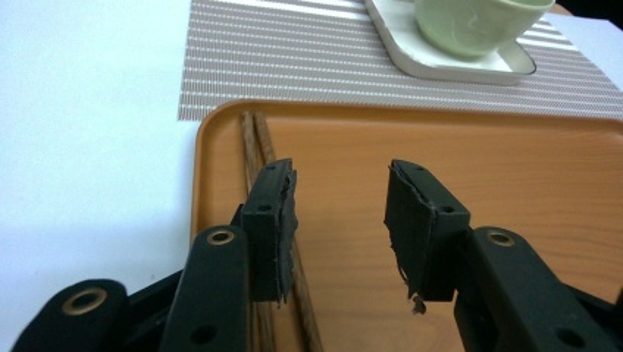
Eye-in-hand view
the orange-brown wooden tray seen at (515, 162) distance to camera (metres)	0.235
range to point (58, 27) (metres)	0.221
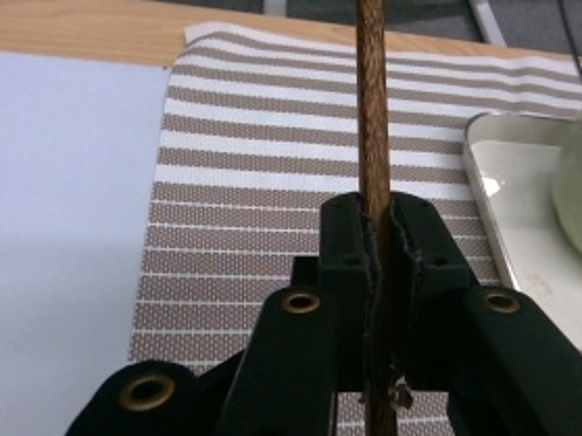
the brown wooden chopstick seen at (370, 82) distance to camera (metres)	0.107
range to point (307, 334) (metres)	0.065
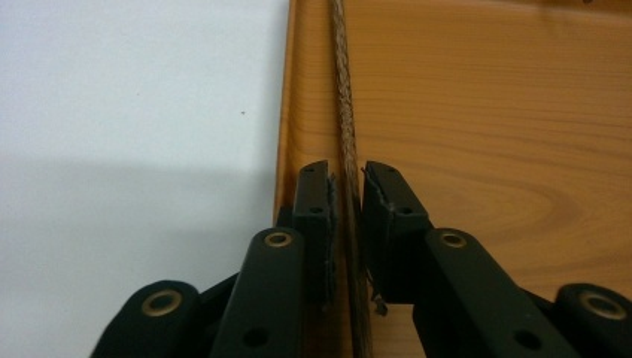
point (359, 164) distance to camera (metres)	0.116
range to the brown chopstick seen at (343, 112) (metres)	0.135
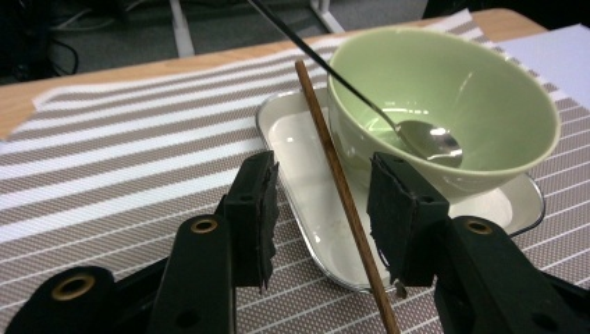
the white dish seen at (306, 183) distance to camera (metres)	0.197
range to the metal spoon seen at (423, 139) (metres)	0.203
